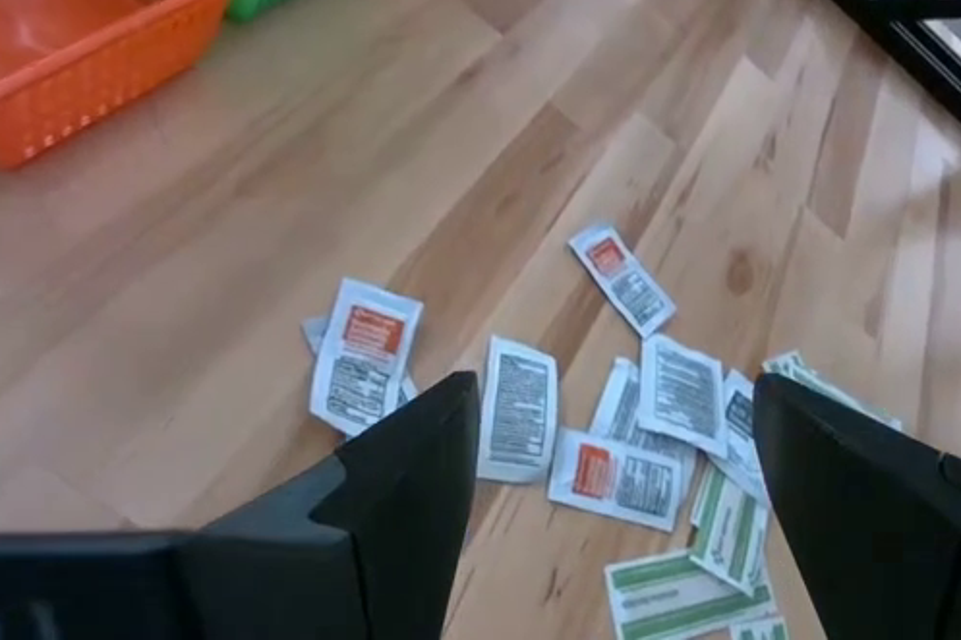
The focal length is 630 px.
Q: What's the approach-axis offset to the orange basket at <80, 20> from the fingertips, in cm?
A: 17.3
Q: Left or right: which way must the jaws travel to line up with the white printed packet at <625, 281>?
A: right
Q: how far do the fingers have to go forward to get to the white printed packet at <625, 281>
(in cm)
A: 21.6
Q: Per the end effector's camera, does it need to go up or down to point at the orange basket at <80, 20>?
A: up
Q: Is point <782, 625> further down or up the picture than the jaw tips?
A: down
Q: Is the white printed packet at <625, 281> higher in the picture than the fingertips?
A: yes
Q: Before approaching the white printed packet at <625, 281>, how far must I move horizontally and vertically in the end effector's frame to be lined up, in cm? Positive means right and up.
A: [2.0, -4.8]
